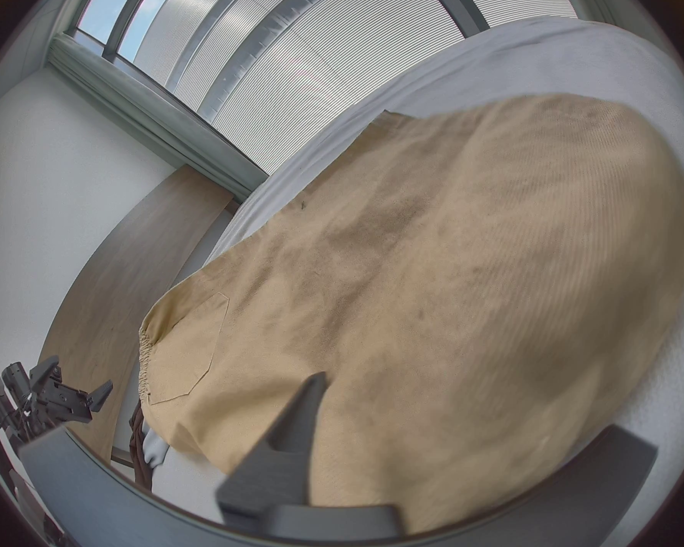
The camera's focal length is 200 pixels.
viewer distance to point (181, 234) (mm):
817
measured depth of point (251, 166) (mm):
1011
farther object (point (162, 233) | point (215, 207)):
point (215, 207)
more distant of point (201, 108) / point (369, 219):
point (201, 108)
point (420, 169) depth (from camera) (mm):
99
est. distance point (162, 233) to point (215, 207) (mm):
349
